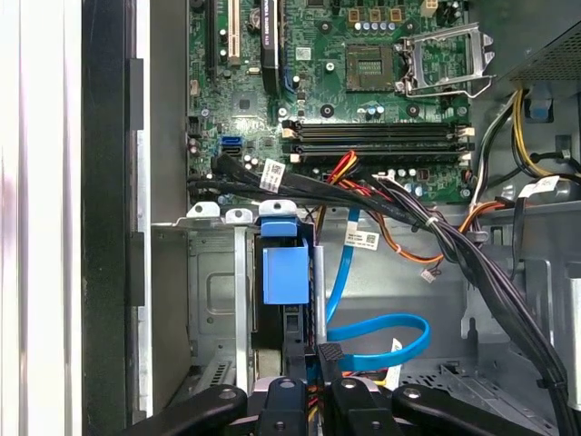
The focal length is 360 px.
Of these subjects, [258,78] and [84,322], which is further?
[258,78]

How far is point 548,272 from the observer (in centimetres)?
22.4

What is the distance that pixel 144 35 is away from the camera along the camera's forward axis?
159mm

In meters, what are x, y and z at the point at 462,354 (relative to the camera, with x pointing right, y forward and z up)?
(0.156, 0.321, -0.119)

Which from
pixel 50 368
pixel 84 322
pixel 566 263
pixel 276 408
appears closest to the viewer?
pixel 276 408

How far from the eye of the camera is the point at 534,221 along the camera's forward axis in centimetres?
23.3

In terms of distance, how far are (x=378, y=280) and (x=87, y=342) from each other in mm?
240

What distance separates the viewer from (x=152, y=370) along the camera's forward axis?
6.16 inches

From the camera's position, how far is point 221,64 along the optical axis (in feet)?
1.02

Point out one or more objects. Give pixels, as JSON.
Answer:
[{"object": "blue cable", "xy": [391, 322]}]

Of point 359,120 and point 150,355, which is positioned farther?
point 359,120

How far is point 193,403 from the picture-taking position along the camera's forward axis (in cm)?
10.2

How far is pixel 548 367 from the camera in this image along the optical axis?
190mm

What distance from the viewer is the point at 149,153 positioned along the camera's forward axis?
158mm

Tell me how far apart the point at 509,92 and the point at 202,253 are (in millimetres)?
301

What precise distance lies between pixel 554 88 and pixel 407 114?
0.13m

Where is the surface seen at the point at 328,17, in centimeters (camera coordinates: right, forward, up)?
(3.5, 31.5, 18.0)

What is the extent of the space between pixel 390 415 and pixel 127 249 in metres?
0.12
